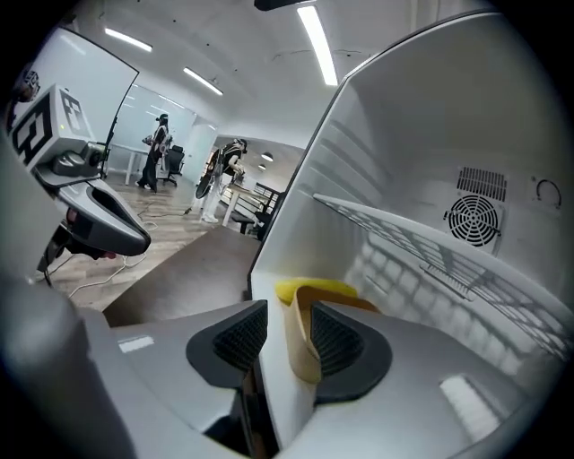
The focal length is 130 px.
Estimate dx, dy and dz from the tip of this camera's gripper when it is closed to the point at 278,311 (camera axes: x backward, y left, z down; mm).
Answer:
(-66, 6, 61)

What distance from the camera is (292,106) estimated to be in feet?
8.694

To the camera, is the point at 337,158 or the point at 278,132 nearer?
the point at 337,158

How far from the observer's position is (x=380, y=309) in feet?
0.636

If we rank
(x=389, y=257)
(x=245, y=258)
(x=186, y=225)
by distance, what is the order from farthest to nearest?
1. (x=186, y=225)
2. (x=245, y=258)
3. (x=389, y=257)

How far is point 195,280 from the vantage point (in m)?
0.217

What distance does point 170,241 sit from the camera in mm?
1313

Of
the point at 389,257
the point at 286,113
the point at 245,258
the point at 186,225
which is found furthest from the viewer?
the point at 286,113

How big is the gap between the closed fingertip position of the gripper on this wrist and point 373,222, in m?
0.126

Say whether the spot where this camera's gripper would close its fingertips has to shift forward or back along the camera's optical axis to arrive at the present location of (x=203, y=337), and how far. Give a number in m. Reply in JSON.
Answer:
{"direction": "back", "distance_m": 0.058}

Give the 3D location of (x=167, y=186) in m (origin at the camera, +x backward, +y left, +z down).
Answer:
(-2.961, 3.373, -1.232)

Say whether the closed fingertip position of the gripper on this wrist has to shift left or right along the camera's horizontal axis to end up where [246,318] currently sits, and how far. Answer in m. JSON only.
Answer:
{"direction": "left", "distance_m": 0.020}

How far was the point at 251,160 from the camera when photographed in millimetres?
4001

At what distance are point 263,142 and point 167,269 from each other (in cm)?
385.0

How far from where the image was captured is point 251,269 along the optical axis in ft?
0.798

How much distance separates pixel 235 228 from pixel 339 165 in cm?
266.9

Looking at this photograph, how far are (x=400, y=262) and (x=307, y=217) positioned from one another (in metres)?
0.191

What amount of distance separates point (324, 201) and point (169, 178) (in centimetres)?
479.7

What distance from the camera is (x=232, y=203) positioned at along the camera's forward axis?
95.33 inches

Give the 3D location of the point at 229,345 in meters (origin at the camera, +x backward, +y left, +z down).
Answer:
(-0.059, 0.033, 0.066)

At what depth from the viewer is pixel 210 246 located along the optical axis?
344 mm

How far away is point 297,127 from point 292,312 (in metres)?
3.584

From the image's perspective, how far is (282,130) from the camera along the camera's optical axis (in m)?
2.850

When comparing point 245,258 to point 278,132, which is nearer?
point 245,258

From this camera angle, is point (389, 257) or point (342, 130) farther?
point (389, 257)

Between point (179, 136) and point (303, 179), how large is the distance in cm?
515.9

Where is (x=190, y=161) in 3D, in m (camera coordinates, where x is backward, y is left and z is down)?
(-3.545, 3.122, -2.197)
